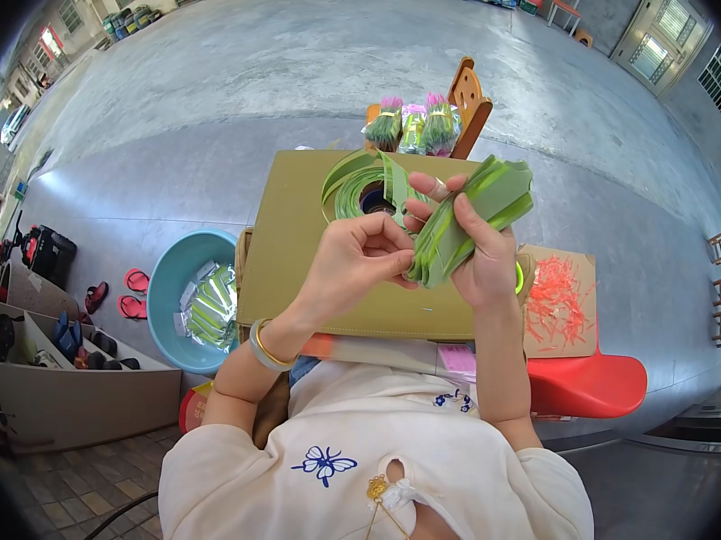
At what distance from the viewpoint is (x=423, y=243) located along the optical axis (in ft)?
0.683

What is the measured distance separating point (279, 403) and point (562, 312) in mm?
693

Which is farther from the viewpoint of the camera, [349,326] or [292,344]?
[349,326]

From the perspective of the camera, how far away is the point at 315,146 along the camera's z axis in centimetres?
110.9

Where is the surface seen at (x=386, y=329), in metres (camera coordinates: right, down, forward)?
(0.039, 0.089, 0.408)

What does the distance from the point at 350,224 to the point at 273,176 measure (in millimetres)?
342

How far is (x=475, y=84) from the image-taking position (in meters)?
0.557

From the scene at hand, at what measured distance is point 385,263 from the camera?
0.223 metres

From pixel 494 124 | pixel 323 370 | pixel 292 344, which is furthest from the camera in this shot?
pixel 494 124

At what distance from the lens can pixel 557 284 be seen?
589 mm

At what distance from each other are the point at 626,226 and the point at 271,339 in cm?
171.5

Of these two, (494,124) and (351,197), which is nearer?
(351,197)

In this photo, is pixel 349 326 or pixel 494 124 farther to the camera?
pixel 494 124

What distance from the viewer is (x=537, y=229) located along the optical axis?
0.974 meters

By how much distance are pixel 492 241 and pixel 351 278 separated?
118mm

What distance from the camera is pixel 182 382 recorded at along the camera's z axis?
2.748 ft

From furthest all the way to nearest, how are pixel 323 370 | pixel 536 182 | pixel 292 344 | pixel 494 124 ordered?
1. pixel 494 124
2. pixel 536 182
3. pixel 323 370
4. pixel 292 344

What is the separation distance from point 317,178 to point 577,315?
732 mm

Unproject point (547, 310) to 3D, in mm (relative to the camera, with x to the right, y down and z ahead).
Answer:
(472, 103, 578)

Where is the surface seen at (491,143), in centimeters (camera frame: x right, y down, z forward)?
(62.0, -60.7, 111.3)

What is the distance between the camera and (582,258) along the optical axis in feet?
1.947

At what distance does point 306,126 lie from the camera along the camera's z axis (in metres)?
1.163

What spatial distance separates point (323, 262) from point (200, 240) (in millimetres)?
632
